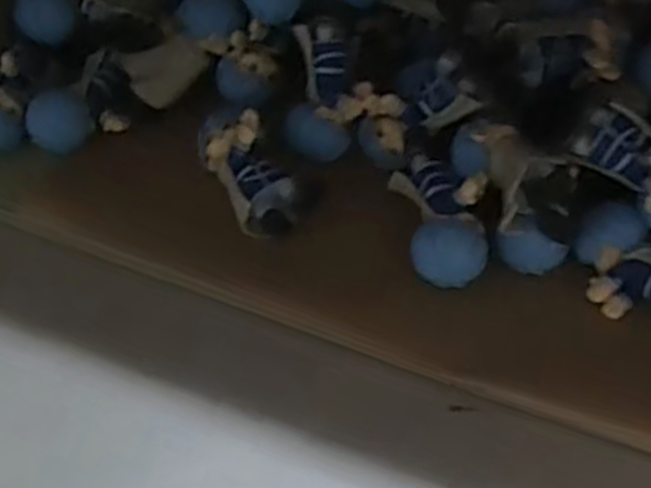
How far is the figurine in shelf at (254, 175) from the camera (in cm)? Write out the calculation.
Edges: (215, 112), (285, 233)
Real span: about 5.4 cm
Apparent span = sqrt((285 - 215)^2 + (233 - 112)^2) = 140 px
Focal length: about 900 px
Depth = focal length * real span / apparent span = 900 * 5.4 / 140 = 34.7 cm
